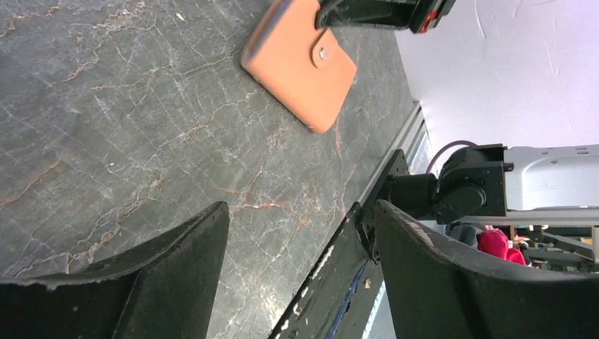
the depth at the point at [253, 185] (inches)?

9 in or so.

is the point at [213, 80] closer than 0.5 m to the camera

yep

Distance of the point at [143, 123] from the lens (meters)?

About 0.17 m.

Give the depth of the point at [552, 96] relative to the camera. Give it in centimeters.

It's roughly 54 cm from the lens.

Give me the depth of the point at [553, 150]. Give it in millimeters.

I'd estimate 317 mm.

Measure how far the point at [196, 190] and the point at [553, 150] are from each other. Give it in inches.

Straight line: 14 in.

